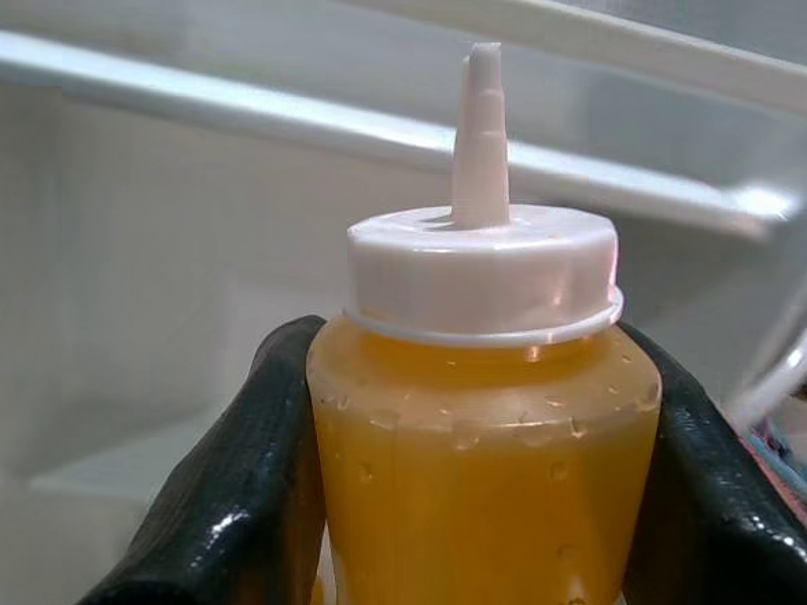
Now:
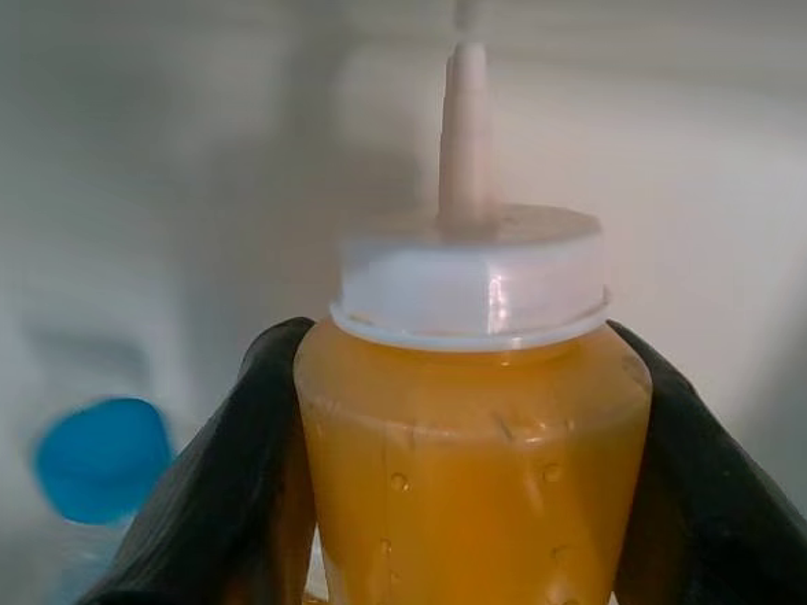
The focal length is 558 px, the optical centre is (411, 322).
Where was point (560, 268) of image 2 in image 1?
moved
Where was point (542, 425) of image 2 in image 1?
moved
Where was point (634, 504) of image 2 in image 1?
on the gripper
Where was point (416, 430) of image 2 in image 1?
moved
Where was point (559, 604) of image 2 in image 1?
moved
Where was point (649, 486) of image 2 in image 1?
on the gripper
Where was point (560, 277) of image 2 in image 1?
moved
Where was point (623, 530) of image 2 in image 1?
on the gripper
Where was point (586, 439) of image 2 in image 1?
on the gripper
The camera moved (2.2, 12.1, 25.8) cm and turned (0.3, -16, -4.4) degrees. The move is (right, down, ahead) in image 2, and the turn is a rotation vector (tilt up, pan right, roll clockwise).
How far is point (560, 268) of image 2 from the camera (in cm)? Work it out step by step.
In image 1: it moved, so can't triangulate
Depth by eye ≈ 6.4 cm
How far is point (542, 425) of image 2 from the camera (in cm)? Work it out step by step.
In image 1: it moved, so can't triangulate
Depth by eye ≈ 5.8 cm
